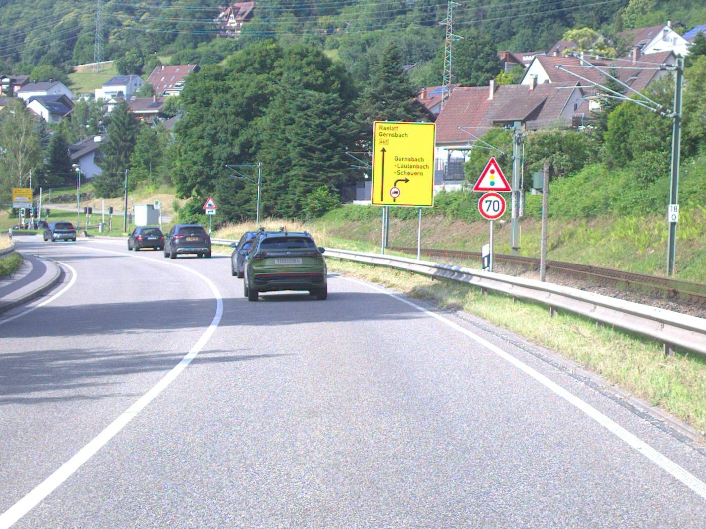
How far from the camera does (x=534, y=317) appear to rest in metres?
23.8

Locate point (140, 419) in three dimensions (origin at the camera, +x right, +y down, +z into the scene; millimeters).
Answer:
(-1646, 1193, 13220)

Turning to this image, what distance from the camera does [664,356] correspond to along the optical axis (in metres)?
15.8

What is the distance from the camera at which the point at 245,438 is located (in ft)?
39.3

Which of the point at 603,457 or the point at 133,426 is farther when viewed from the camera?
the point at 133,426

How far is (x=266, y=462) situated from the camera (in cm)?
1067

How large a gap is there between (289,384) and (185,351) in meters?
4.55

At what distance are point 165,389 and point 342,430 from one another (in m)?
3.60

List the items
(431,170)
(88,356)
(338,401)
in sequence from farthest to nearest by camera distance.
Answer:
(431,170)
(88,356)
(338,401)

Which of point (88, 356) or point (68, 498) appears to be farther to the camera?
point (88, 356)

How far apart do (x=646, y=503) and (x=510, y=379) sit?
23.6 ft

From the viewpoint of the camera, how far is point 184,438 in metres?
12.0

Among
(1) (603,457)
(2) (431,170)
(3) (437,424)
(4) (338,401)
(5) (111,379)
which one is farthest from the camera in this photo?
(2) (431,170)

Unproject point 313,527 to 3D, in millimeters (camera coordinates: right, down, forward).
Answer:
(-194, 1296, 8436)

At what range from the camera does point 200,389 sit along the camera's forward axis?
50.8 feet

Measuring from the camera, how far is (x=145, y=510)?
898 centimetres

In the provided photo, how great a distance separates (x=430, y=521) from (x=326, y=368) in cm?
898

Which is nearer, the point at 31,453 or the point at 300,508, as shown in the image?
the point at 300,508

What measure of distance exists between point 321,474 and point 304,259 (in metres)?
25.8

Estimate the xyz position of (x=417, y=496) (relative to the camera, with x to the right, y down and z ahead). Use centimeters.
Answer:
(35, 126, 928)

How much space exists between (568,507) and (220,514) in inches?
71.6

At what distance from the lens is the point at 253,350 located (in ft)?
66.3

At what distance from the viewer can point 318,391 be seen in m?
15.3
